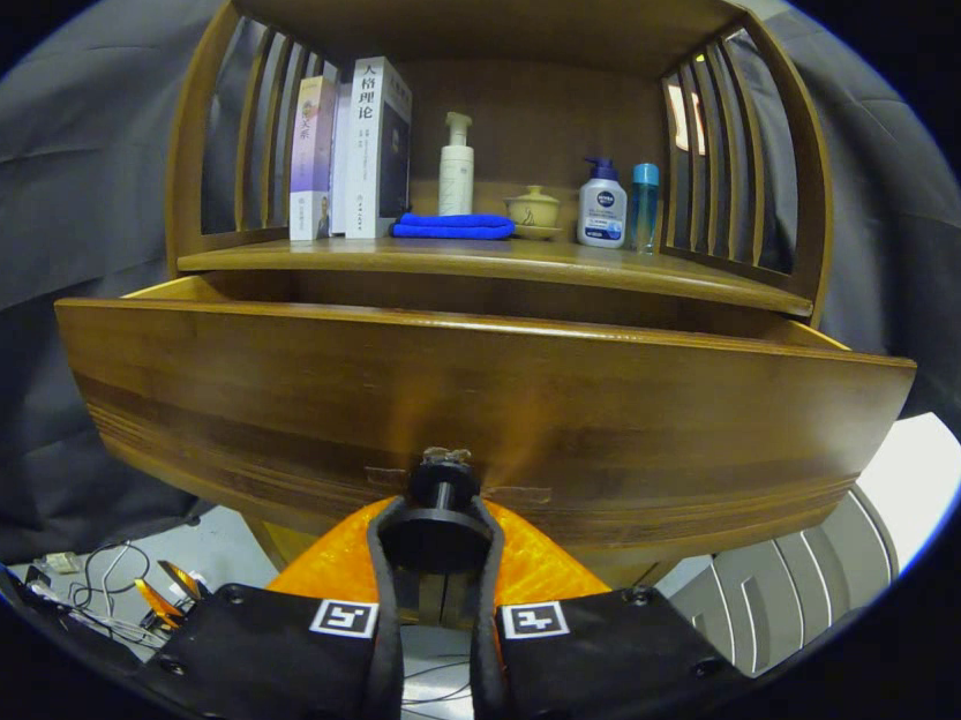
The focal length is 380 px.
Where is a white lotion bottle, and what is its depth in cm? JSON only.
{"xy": [602, 204], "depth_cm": 41.8}
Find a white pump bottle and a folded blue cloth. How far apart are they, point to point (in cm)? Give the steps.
White pump bottle: pixel (456, 166), depth ≈ 41.8 cm
Folded blue cloth: pixel (453, 226), depth ≈ 39.8 cm
Difference across the image ≈ 10.6 cm
Depth difference = 41.8 - 39.8 = 2.0 cm
Straight-line distance = sqrt(difference across the image^2 + depth difference^2) = sqrt(10.6^2 + 2.0^2) = 10.8 cm
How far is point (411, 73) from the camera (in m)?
0.447
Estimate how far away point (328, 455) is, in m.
0.145
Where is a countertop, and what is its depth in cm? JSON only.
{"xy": [495, 261], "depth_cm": 22.9}
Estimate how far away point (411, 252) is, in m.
0.243
